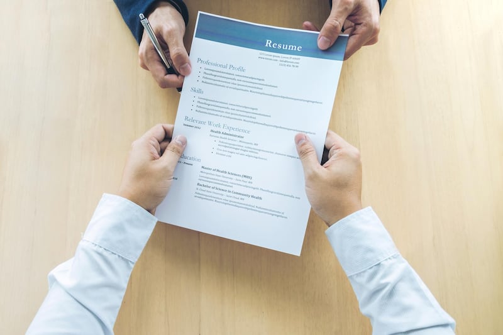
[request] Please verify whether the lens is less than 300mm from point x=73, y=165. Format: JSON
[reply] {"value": false}
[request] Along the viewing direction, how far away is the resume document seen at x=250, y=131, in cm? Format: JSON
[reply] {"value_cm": 69.2}
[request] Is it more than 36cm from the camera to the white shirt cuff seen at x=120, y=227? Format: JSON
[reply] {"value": true}
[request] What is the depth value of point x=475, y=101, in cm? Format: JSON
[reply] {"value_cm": 74.2}
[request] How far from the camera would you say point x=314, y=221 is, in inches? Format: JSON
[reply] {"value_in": 27.9}
